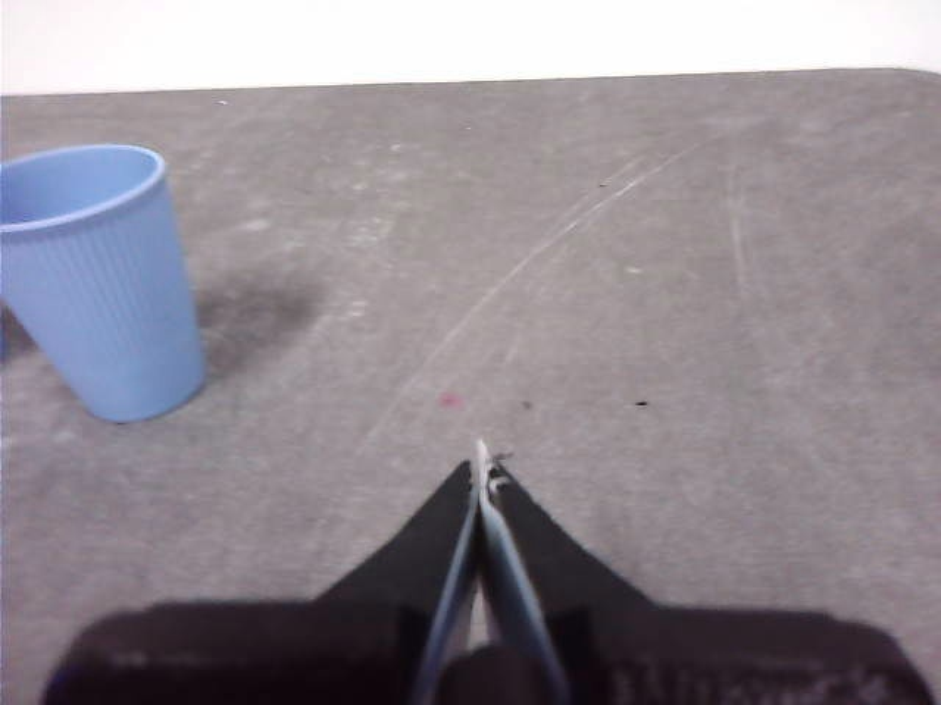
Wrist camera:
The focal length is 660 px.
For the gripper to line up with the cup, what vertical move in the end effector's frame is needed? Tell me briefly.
About 0.8 cm up.
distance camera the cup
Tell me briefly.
The camera is 25.5 cm from the cup.
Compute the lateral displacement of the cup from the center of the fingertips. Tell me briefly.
I'd say 14.8 cm to the left.
